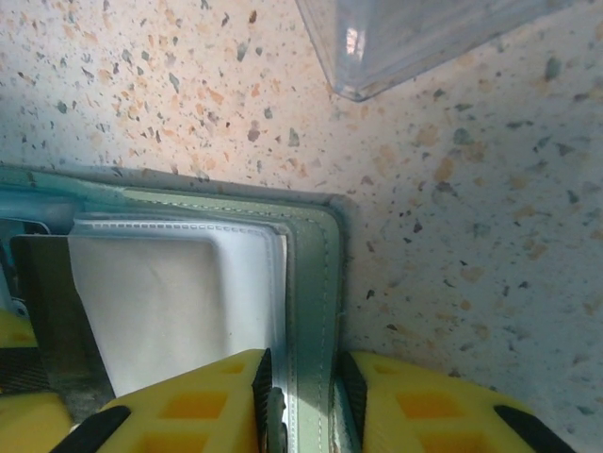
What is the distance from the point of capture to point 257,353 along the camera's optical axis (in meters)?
0.085

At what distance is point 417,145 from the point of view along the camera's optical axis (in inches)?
2.70

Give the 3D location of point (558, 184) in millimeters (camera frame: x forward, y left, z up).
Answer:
(61, -43, 8)

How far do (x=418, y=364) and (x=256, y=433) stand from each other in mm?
38

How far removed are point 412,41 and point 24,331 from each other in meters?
0.137

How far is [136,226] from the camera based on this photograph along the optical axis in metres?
0.096

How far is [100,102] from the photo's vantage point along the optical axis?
97mm

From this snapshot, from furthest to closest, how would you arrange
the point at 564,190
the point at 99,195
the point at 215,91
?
the point at 99,195 → the point at 215,91 → the point at 564,190

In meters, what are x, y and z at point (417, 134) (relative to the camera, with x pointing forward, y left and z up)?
(0.068, -0.021, 0.018)

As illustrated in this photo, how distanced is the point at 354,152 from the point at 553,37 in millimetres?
36

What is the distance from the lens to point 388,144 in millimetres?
71

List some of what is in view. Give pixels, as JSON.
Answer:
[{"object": "clear plastic box", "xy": [424, 39]}]

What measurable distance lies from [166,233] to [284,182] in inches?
1.37

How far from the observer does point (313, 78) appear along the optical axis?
0.073 m

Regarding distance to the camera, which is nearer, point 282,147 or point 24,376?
point 282,147

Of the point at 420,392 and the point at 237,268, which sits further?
the point at 237,268

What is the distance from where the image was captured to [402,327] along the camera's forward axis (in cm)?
8.2

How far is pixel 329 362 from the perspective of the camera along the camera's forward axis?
9.0cm
